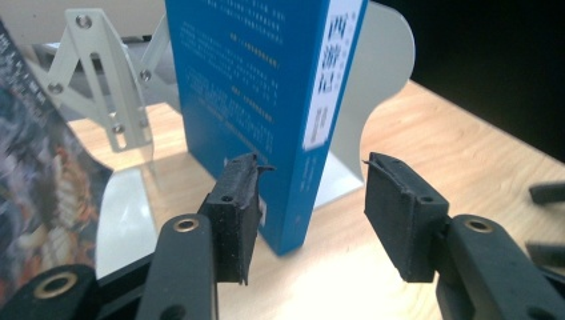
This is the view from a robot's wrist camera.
How far away does point 468,180 sit from the point where this was shot? Measure in cm. 35.3
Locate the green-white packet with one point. no green-white packet in this image
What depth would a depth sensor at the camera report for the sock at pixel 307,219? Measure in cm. not in view
What distance is there between point 420,116 and point 119,218? Measure in cm. 43.0
depth from camera for the blue book at pixel 253,80
Measure in cm. 17.8
